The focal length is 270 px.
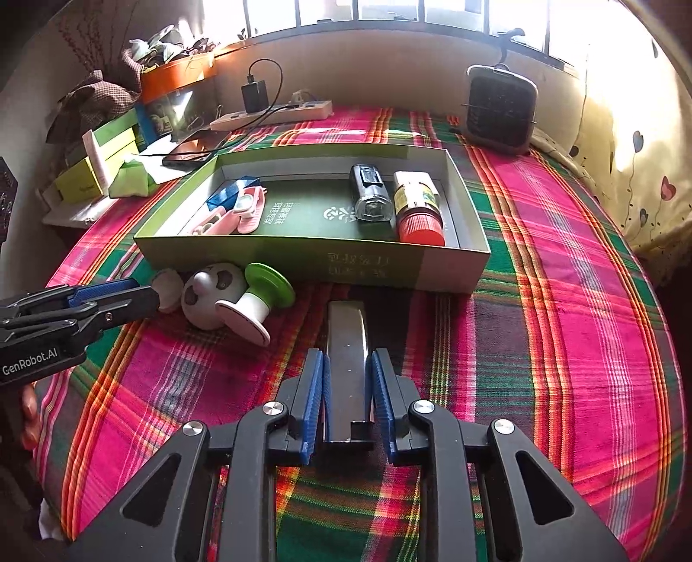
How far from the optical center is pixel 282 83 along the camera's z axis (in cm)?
48.7

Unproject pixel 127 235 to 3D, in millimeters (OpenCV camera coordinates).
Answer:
(-247, -62, 225)

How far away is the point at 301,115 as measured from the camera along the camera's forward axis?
407mm

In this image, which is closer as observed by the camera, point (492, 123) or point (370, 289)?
point (370, 289)

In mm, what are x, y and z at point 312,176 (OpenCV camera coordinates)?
(-31, -113, 246)

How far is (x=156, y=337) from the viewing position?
0.141 meters

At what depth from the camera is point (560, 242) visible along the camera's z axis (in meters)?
0.179

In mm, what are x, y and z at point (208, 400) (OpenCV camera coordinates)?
(-70, 57, 117)

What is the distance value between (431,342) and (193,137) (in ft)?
1.589

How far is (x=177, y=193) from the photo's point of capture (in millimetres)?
192

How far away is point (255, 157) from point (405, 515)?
1.009ft

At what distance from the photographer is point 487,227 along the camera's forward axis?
0.192 metres

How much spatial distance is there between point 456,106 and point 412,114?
0.113 m

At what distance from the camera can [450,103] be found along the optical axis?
0.431 metres

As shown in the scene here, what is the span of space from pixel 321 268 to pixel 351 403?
78 mm

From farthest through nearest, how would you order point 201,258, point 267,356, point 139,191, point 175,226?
point 139,191 > point 175,226 > point 201,258 > point 267,356

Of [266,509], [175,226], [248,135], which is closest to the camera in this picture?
[266,509]

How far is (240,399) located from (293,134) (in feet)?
1.216

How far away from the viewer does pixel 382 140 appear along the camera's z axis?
32.2cm

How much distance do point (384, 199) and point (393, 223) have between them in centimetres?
2.1

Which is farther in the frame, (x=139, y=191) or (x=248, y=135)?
(x=248, y=135)

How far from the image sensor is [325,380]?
0.356 feet
